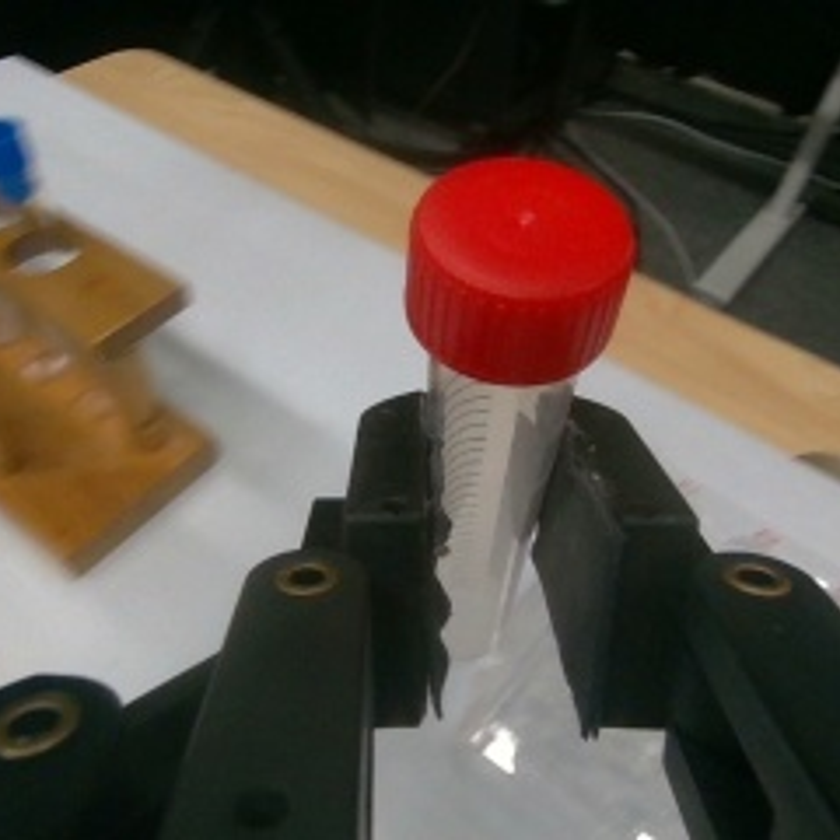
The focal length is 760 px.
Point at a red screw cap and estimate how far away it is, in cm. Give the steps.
Location: (523, 236)
Opposite edges: (512, 384), (529, 157)
Size in the image = sqrt((529 - 512)**2 + (384 - 157)**2) = 228 px
Physical size ~ 1.8 cm
Depth = focal length * physical size / size in the image = 760 * 1.8 / 228 = 6.0 cm
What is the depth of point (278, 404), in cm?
31.6
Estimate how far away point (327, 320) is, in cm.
35.2
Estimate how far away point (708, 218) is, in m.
1.572
